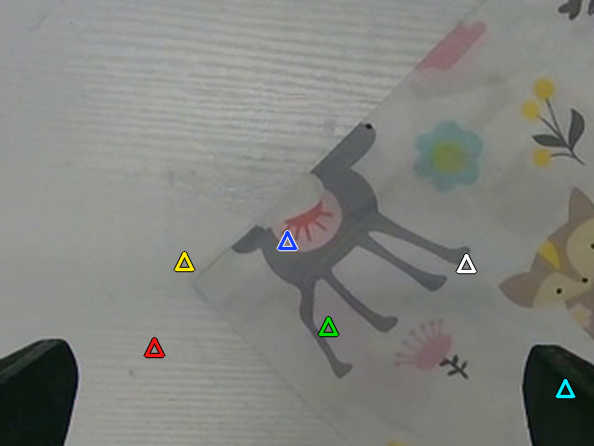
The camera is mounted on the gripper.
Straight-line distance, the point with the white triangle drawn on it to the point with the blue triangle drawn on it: 0.070 metres.
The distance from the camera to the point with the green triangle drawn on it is 0.300 metres.
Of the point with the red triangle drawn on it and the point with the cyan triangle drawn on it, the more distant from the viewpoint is the point with the red triangle drawn on it.
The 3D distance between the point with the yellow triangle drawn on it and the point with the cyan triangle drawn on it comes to 0.200 metres.
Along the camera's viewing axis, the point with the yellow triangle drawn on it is 0.301 metres out.
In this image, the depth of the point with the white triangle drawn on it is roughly 0.294 metres.
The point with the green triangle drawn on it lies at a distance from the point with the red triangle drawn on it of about 0.070 metres.
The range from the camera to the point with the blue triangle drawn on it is 0.298 metres.
